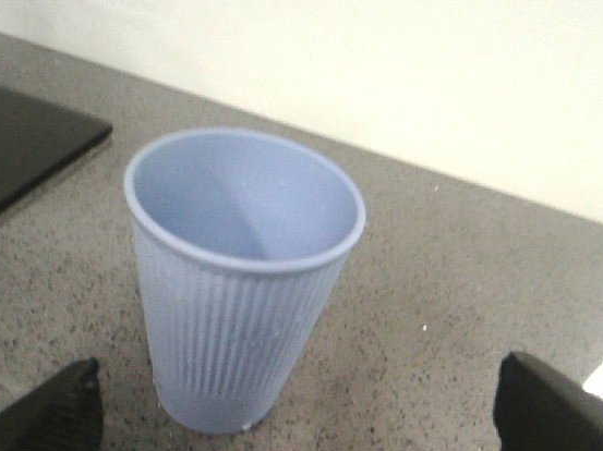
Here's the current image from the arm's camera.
the ribbed light blue cup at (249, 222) left or right of hand = left
the ribbed light blue cup depth estimate (millimetres) = 233
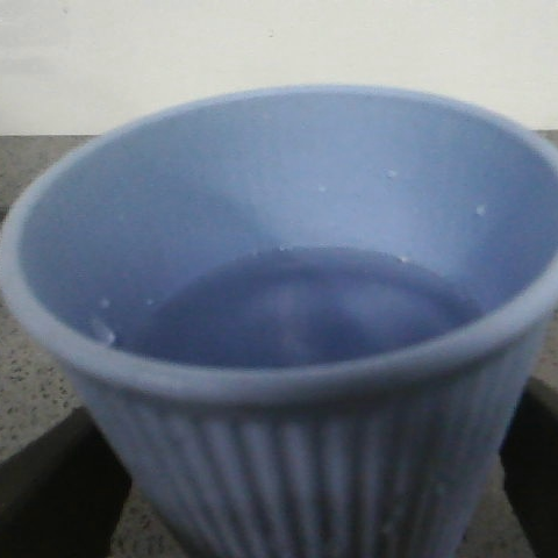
the ribbed light blue cup depth estimate (millimetres) = 62
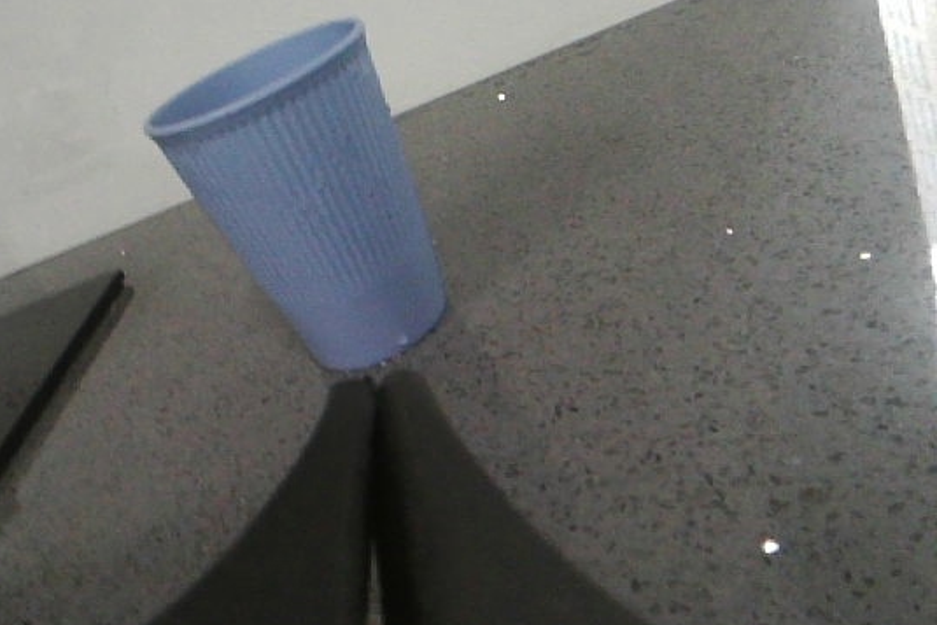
the ribbed light blue cup depth estimate (millimetres) = 261
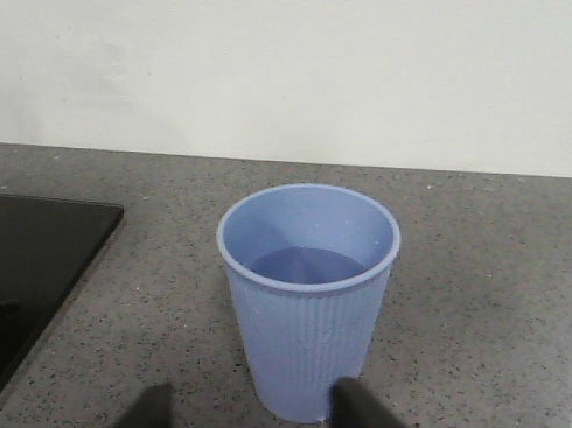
the light blue ribbed cup depth estimate (millimetres) = 247
